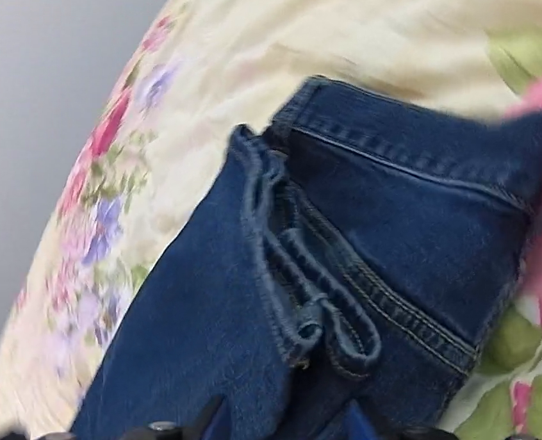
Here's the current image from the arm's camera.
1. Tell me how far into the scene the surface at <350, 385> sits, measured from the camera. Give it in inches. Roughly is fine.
6
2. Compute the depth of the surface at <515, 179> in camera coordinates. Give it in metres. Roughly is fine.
0.16
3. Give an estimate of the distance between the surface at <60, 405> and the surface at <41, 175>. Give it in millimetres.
1550
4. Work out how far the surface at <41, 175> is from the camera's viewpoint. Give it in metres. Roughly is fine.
1.83
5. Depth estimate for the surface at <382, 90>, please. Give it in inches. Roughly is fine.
11
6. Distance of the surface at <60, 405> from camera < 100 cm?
yes
